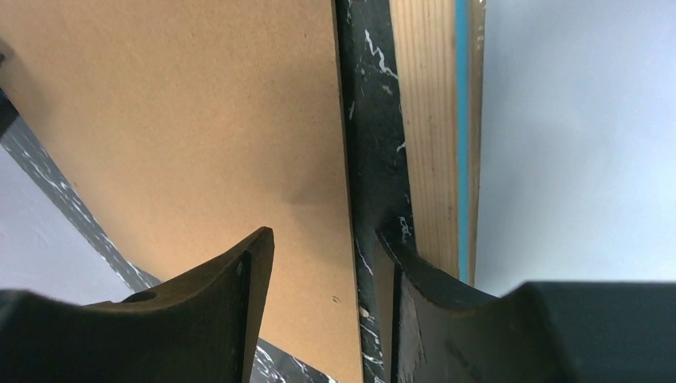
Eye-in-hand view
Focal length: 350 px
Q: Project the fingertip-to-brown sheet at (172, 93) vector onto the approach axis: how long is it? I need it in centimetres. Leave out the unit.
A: 5.9
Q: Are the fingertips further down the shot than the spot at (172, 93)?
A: yes
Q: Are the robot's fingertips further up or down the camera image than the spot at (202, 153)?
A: down
